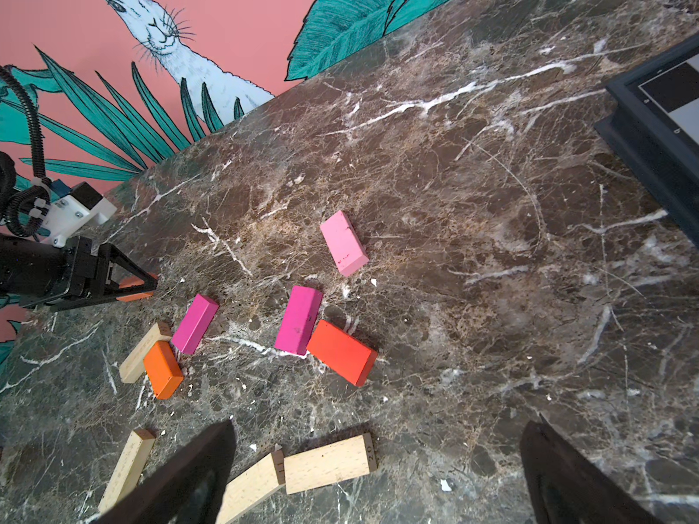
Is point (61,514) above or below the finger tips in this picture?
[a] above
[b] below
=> b
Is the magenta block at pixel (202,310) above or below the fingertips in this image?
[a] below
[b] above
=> b
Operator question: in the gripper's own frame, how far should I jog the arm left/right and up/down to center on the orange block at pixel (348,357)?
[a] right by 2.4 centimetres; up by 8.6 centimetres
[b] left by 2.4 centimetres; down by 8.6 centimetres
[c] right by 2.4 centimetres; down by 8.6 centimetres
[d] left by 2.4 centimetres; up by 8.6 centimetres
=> b
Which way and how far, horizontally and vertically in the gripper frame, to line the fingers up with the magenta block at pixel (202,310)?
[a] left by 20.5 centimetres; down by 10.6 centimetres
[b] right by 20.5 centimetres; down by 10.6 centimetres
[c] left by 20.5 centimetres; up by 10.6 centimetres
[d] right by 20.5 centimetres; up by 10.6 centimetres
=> a
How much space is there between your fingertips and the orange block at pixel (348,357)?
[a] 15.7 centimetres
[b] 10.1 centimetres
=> a
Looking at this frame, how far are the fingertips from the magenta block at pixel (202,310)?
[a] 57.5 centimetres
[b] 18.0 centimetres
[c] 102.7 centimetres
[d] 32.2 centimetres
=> d
